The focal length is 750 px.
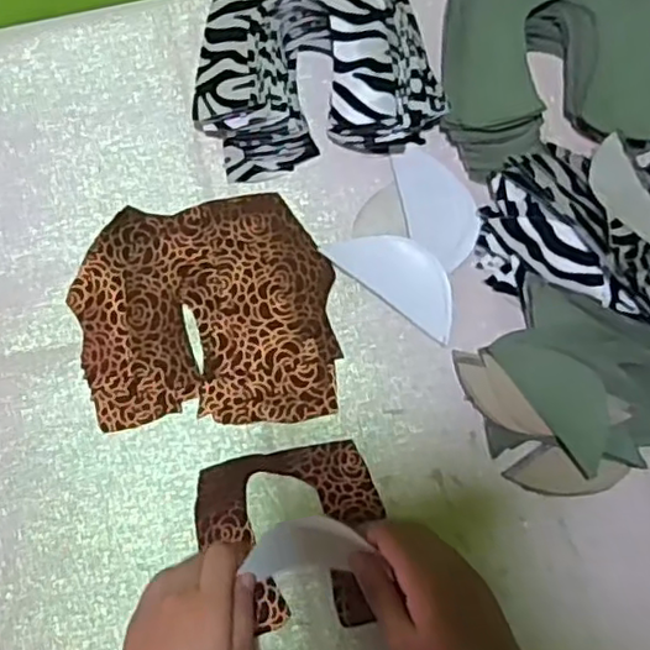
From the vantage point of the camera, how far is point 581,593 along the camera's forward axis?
21.57 inches

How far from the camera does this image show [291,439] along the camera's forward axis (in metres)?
0.543

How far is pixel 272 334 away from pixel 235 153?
0.490ft

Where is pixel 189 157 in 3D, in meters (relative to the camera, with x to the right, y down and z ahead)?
(-0.112, -0.133, 0.585)

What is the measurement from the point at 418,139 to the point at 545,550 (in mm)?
315

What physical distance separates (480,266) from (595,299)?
81 mm

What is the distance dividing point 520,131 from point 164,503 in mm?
382

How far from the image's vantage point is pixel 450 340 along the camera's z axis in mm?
570

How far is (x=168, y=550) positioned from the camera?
0.513 meters

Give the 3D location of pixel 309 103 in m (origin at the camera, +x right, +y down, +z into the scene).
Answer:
(-0.018, -0.175, 0.596)

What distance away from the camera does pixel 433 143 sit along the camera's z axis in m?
0.606

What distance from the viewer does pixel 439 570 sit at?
1.512 feet

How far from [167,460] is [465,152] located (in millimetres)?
327

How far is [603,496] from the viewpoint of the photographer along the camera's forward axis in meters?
0.561

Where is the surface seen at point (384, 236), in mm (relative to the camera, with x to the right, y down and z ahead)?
(39, -67, 579)

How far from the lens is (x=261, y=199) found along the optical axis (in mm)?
574

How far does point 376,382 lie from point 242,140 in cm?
21.1

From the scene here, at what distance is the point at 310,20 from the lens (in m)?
0.605
